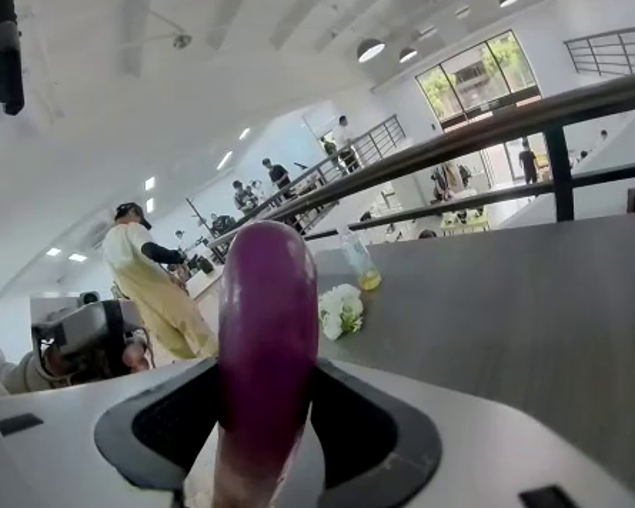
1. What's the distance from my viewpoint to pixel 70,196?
136.2 centimeters
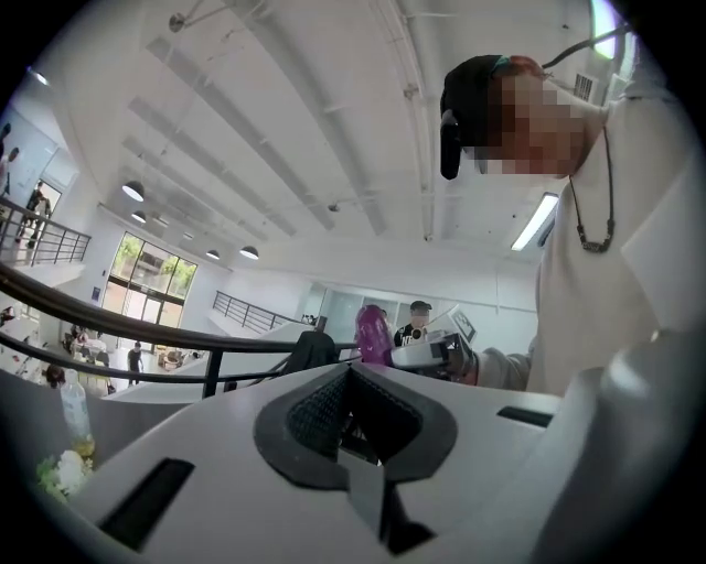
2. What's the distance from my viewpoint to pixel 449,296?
309.4 centimeters
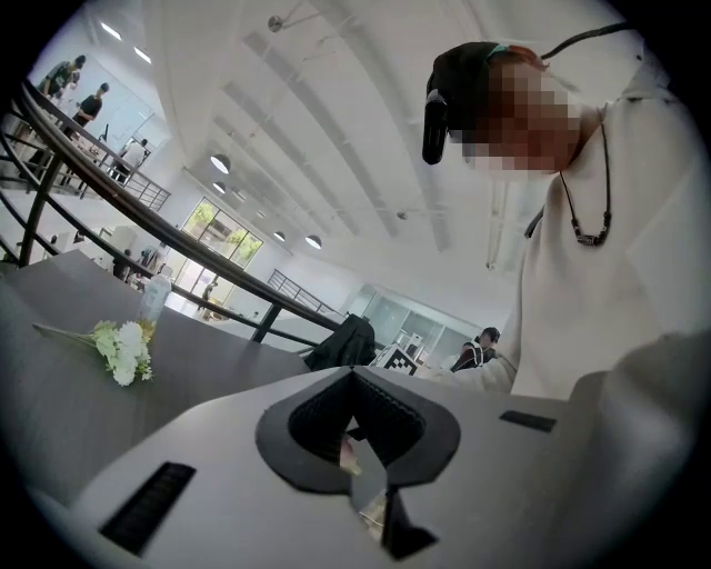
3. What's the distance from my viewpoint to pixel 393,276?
441.5 centimeters
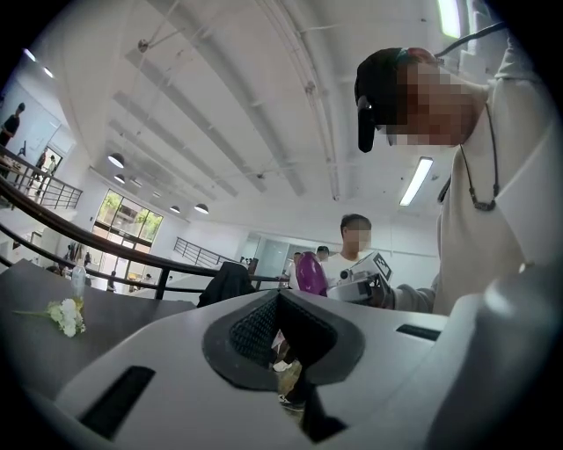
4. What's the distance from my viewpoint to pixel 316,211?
393.6 centimeters
